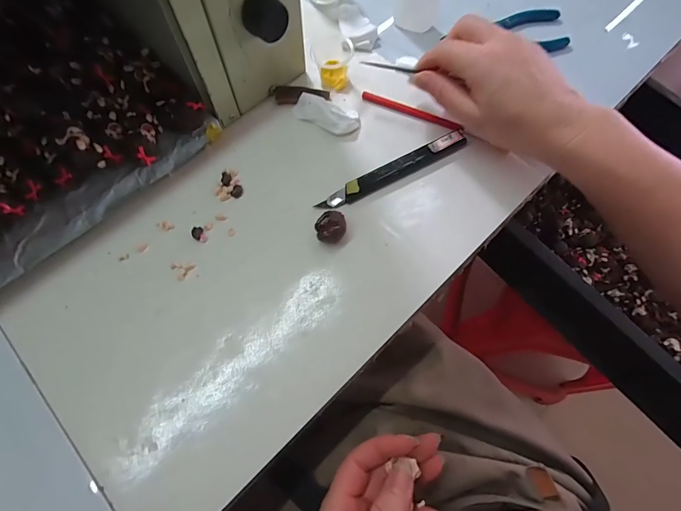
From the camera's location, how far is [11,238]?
274 millimetres

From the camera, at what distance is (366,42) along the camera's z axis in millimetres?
359

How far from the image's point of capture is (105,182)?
29.0 centimetres

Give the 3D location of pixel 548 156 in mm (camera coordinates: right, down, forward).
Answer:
(150, -72, 258)

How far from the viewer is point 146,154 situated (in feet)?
0.926

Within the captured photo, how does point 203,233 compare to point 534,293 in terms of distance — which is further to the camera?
point 534,293

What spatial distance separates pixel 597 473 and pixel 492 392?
84.0 cm

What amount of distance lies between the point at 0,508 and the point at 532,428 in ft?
1.429

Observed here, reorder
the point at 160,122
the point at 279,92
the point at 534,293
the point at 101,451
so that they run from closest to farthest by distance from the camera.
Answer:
the point at 101,451
the point at 160,122
the point at 279,92
the point at 534,293

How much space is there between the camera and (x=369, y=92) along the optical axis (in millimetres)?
341

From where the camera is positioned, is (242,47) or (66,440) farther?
(242,47)

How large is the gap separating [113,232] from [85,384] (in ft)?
0.378

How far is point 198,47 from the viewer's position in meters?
0.257

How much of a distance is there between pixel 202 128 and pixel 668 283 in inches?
14.95

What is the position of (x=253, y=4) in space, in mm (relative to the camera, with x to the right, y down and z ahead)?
(-63, -182, 260)

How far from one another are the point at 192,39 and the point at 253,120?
8.9 centimetres

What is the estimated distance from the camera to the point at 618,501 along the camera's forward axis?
875mm

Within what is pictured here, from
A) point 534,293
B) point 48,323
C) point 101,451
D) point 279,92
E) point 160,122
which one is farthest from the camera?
point 534,293

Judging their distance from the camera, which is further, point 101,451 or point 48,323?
point 48,323

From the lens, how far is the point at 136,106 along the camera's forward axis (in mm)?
294

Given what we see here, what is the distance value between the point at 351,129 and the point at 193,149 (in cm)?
14.0

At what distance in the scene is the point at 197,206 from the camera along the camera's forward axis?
11.78 inches

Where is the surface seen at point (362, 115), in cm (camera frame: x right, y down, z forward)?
(2.0, -13.1, 33.4)
